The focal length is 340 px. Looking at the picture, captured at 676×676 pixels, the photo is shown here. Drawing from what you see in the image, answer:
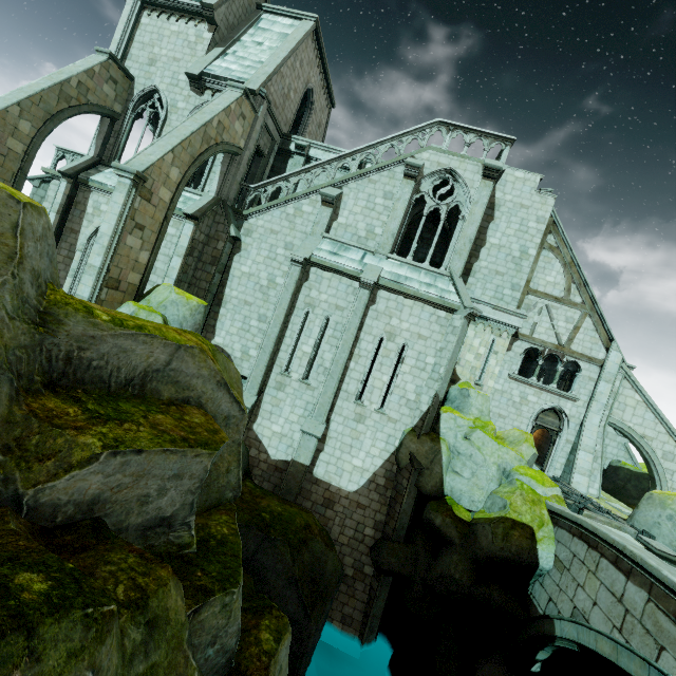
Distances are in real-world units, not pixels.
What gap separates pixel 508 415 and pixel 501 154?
41.5 feet

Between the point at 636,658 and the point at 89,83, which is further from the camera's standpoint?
the point at 89,83

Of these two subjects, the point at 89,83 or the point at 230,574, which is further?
the point at 89,83

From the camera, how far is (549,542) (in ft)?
32.6

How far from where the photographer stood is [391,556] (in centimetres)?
1209

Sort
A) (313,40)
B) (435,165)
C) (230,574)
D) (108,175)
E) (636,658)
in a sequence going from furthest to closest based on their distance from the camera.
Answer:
1. (313,40)
2. (108,175)
3. (435,165)
4. (636,658)
5. (230,574)

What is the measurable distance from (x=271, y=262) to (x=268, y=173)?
21.1 ft

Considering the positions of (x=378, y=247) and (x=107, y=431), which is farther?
(x=378, y=247)

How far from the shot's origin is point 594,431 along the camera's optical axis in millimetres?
16406

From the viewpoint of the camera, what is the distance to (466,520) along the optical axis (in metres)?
11.5

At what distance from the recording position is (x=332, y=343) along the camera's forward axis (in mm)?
14508

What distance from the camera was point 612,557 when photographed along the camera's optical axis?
7.86m

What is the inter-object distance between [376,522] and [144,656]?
11.7 m

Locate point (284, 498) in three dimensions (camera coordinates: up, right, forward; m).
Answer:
(-6.33, -2.11, 13.38)

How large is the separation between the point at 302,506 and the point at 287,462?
185 cm

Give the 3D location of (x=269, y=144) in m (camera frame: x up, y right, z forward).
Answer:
(10.47, -3.68, 18.25)

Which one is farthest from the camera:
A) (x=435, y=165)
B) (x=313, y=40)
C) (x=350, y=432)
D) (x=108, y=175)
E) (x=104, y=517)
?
(x=313, y=40)

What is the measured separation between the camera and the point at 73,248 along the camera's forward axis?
16109 millimetres

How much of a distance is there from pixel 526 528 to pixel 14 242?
13.4 m

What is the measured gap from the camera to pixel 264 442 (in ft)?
47.4

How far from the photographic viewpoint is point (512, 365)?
17.4m

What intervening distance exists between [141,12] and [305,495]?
972 inches

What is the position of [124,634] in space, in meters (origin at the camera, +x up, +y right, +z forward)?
(-2.64, -1.91, 3.01)
